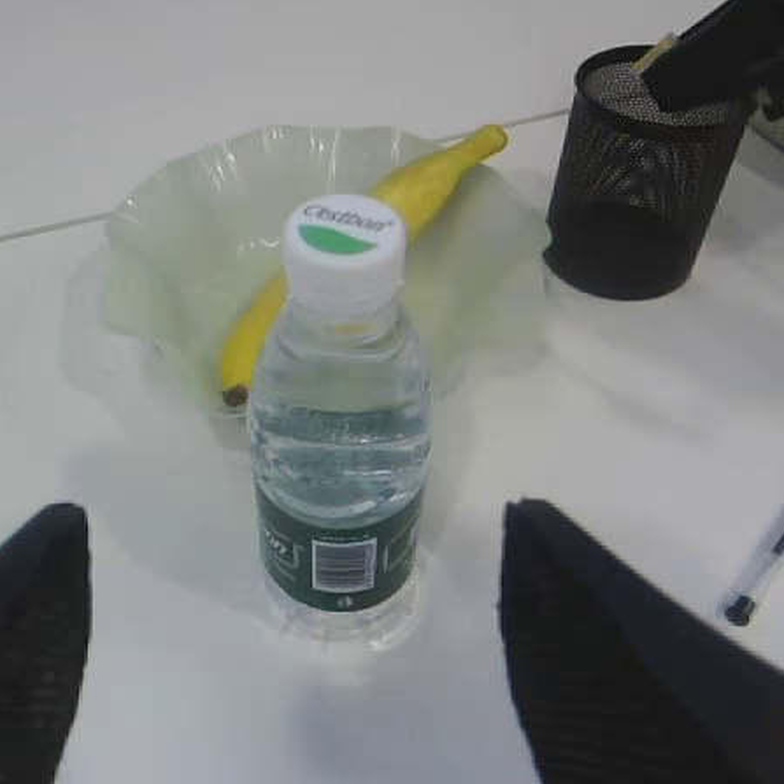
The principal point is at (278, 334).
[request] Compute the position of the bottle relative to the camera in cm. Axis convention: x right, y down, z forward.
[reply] 1.7, 2.0, 24.5
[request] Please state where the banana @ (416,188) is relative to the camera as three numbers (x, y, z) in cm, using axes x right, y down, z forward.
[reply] 7.0, -7.4, 44.1
